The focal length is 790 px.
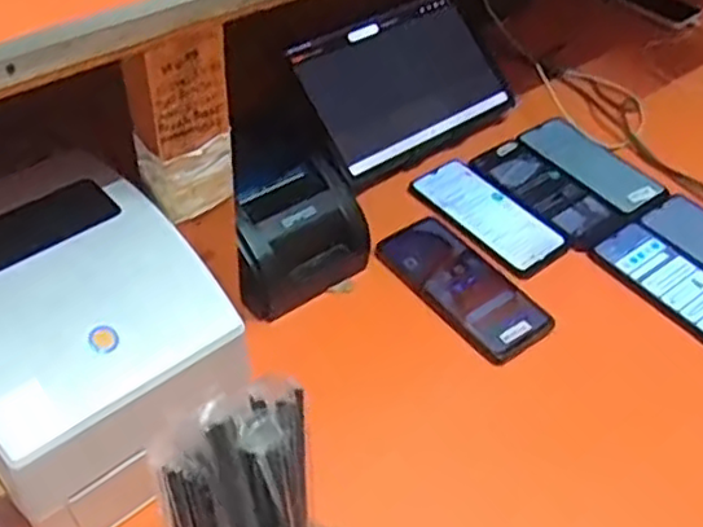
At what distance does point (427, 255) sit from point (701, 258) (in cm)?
29.0

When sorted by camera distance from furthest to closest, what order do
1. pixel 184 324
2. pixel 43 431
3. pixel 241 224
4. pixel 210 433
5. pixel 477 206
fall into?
pixel 477 206
pixel 241 224
pixel 184 324
pixel 43 431
pixel 210 433

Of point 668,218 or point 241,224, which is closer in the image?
point 241,224

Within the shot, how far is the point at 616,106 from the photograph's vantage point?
963mm

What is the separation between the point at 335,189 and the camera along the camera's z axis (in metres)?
0.714

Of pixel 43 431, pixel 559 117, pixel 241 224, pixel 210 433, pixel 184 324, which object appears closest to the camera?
pixel 210 433

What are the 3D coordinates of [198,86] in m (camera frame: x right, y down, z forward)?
(-0.099, -0.115, 0.509)

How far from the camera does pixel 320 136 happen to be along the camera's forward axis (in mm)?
789

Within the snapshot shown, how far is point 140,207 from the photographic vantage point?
551 millimetres

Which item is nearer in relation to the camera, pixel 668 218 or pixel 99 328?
pixel 99 328

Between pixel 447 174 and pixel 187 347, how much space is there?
16.81 inches

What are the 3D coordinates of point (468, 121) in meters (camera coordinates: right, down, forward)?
(0.133, -0.163, 0.906)

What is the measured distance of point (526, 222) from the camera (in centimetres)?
80.6

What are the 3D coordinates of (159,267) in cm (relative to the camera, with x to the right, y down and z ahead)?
(-12.7, 0.3, 51.9)

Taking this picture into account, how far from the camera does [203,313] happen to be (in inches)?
20.06

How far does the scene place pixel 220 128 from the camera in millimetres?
540

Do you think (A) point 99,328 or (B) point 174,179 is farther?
(B) point 174,179

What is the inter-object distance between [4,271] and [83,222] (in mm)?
63

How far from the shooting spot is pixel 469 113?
911mm

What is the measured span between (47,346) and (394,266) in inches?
14.21

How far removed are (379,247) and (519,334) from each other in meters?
0.158

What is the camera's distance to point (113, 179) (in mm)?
567

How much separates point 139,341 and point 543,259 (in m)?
0.432
